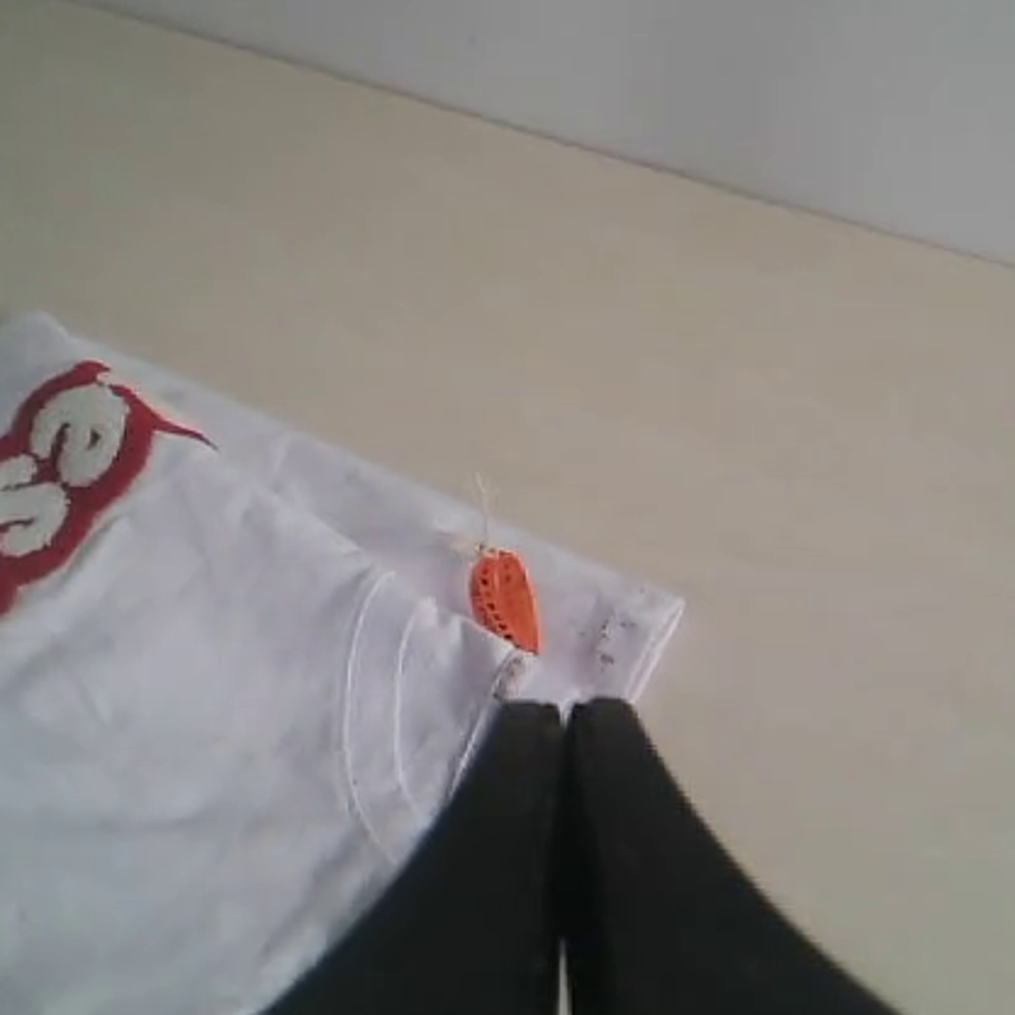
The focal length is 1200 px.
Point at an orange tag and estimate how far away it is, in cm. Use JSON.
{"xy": [502, 599], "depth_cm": 42.6}
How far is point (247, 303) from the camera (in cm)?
52.3
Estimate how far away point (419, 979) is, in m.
0.071
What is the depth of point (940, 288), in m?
0.530
